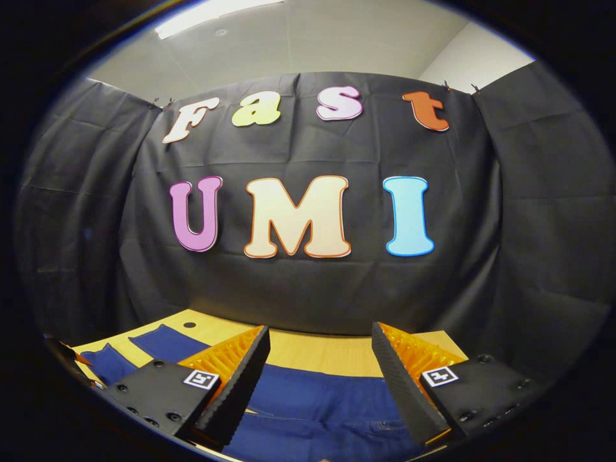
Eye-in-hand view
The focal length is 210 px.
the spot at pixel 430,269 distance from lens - 55.7 cm.
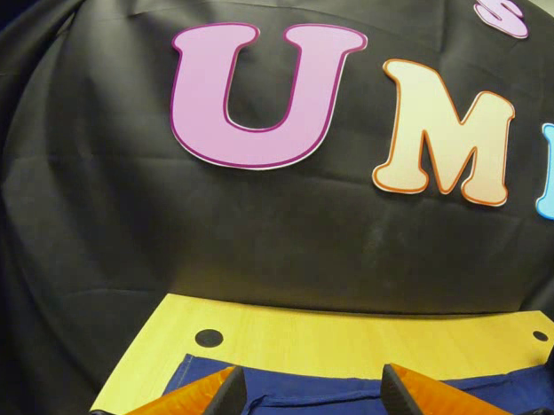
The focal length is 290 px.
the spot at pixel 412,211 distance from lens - 48.6 cm.
